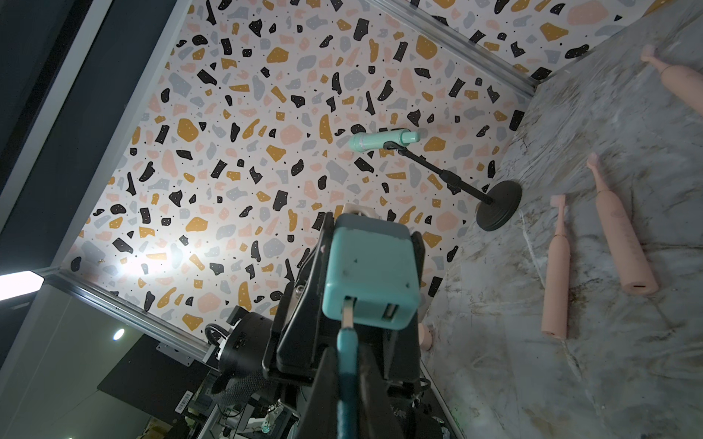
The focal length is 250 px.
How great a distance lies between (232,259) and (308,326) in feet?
2.151

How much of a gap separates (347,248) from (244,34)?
2.657 ft

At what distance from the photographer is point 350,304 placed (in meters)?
0.103

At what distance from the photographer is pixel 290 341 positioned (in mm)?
134

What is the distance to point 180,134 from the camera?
2.285 feet

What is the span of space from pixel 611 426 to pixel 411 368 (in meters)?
0.256

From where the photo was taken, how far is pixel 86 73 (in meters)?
1.579

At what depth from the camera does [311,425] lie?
0.201 ft

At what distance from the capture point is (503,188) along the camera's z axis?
55.7 cm

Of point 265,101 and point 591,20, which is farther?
point 265,101

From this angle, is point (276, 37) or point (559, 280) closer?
point (559, 280)

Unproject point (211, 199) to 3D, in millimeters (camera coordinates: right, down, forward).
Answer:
(-396, -54, 702)

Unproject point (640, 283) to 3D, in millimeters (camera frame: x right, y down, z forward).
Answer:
(289, 60, 254)

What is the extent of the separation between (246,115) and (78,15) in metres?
1.502

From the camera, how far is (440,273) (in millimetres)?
723

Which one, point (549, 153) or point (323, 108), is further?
point (323, 108)

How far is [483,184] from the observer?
0.720 metres

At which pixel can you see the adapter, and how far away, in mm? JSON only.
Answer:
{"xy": [369, 273], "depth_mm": 105}
